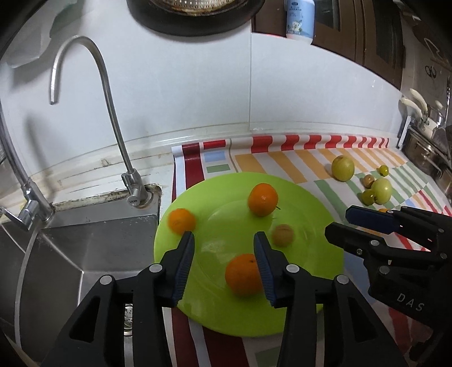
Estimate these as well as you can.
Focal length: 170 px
Grasp planning: width of the orange at (262, 199)?

0.040 m.

which is nearer, the small pale fruit at (342, 166) or the green plate at (226, 226)

The green plate.

the striped cloth at (302, 159) or the orange at (262, 199) nearer to camera

The orange.

